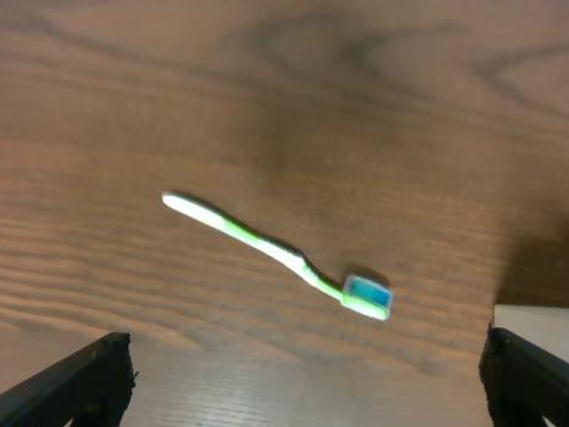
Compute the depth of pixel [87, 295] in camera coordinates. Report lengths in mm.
294 mm

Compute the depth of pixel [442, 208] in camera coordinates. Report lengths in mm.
301 mm

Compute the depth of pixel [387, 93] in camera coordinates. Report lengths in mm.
317 mm

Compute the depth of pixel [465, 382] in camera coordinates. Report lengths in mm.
281 mm

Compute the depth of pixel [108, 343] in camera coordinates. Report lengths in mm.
88 mm

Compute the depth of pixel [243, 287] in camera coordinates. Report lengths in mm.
294 mm

